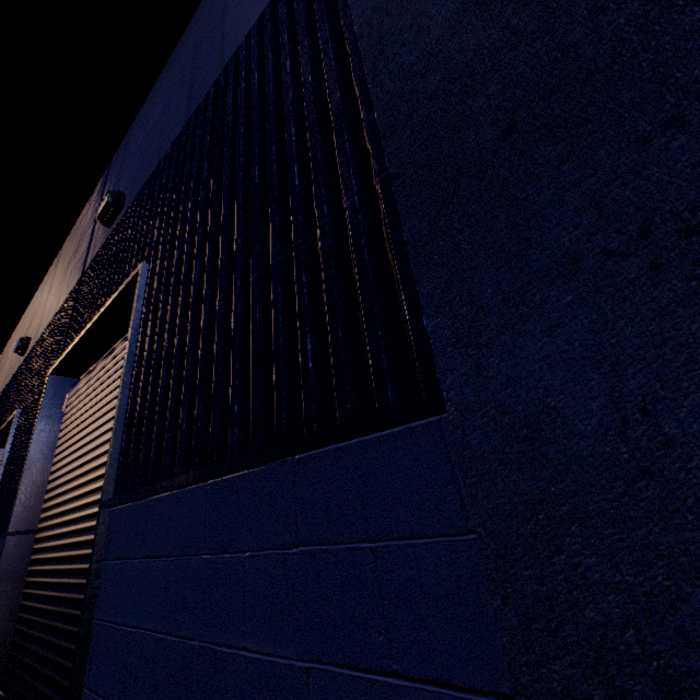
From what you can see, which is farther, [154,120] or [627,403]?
[154,120]

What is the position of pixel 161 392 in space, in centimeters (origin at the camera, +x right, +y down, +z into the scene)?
(-120, 27, 222)

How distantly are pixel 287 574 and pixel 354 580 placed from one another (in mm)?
294

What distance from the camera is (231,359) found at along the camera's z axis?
68.9 inches

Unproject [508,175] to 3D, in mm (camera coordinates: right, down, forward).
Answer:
(352, -388, 779)

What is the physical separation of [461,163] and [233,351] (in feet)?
4.33

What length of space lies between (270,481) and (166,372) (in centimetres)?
131

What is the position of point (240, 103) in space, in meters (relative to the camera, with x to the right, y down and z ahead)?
(-0.82, -1.84, 2.62)

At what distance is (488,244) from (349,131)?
1.14 m

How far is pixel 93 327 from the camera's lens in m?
3.83

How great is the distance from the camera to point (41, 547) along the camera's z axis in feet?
12.5

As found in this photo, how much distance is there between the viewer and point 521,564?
22.9 inches

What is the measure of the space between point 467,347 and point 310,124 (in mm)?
1668

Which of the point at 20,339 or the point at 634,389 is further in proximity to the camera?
the point at 20,339

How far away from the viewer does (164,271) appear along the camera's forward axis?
278cm

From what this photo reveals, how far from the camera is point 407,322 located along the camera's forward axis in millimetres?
1098

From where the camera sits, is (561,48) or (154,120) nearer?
(561,48)

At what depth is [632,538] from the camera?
0.50 m

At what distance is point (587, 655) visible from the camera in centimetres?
50

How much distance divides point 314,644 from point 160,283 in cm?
264

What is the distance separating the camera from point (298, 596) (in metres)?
1.11

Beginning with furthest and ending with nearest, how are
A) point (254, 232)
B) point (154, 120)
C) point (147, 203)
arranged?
point (154, 120)
point (147, 203)
point (254, 232)

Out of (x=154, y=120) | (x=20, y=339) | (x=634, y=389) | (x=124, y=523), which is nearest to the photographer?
(x=634, y=389)
